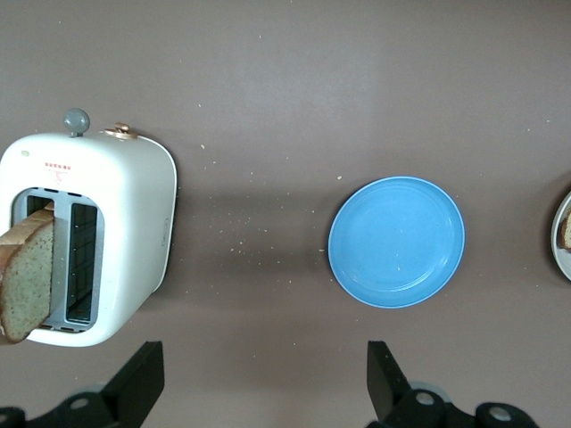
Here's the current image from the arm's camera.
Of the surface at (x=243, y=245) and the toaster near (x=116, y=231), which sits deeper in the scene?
surface at (x=243, y=245)
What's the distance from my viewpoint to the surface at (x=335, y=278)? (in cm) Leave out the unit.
53.3
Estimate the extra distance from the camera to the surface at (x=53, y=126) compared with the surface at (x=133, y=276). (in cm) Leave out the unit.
9.3
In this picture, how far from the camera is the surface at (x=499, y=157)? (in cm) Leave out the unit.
50.0
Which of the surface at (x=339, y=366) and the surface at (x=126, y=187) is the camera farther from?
surface at (x=339, y=366)
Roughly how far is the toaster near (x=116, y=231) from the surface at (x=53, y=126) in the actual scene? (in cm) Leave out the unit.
24.4
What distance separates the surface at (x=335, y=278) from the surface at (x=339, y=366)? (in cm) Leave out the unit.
15.7
